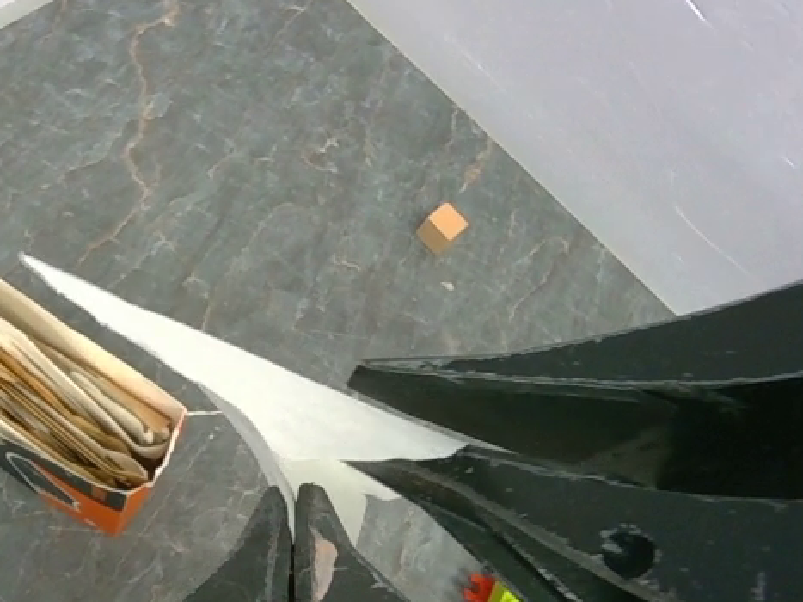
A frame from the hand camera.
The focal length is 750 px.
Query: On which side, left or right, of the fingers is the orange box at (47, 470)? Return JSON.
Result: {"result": "left"}
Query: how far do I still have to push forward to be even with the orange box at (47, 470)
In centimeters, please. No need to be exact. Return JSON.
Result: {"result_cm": 13}
